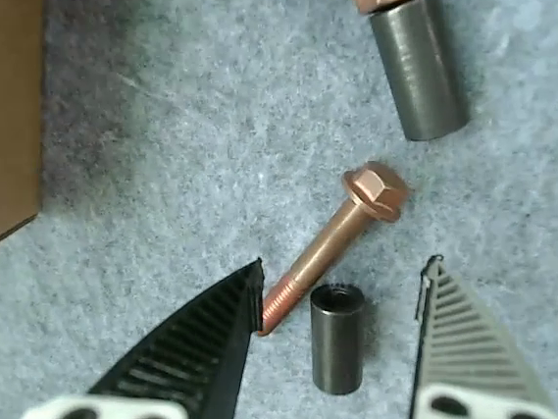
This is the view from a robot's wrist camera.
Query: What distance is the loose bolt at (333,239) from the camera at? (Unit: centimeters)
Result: 13.7 cm
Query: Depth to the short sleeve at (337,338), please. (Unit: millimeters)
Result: 143 mm
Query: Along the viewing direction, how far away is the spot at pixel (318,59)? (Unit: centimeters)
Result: 12.6 cm
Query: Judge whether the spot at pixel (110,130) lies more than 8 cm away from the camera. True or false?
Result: true
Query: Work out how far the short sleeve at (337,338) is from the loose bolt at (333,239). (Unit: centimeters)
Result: 3.3 cm
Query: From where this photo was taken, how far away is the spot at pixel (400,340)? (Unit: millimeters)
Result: 158 mm
